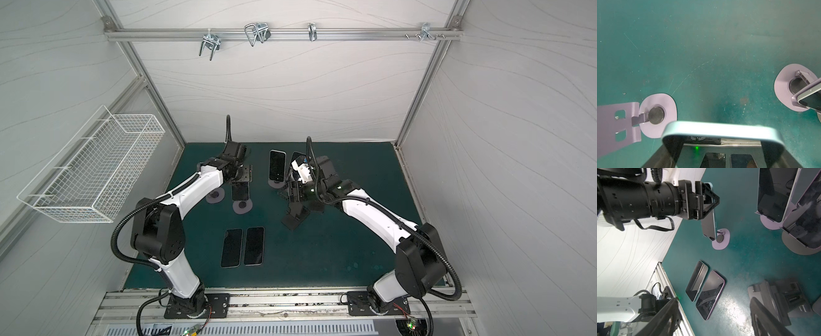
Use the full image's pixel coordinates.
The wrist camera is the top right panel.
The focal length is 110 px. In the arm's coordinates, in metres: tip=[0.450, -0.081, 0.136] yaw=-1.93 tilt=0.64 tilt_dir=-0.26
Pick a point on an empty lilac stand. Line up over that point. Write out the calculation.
Empty lilac stand: pixel (657, 116)
Where the gripper would land: (723, 115)
Offset right in the picture: about -0.134 m
Offset up in the picture: about -0.003 m
Picture right, in the arm's axes = (cos(yaw), sin(yaw)) = (cos(-1.93), sin(-1.93)) = (-0.352, -0.936)
Picture up, in the arm's axes = (-sin(yaw), cos(yaw)) = (0.936, -0.352)
Move = offset right * picture right + offset up * picture up = -0.134 * (-0.352, -0.936) + (-0.003) * (0.936, -0.352) = (0.044, 0.126) m
Target = tip + move = (0.450, -0.081) + (0.044, 0.126) = (0.494, 0.045) m
Length of the move = sqrt(0.044^2 + 0.126^2) = 0.133 m
Lined up already (within 0.02 m)? 0.133 >= 0.02, so no
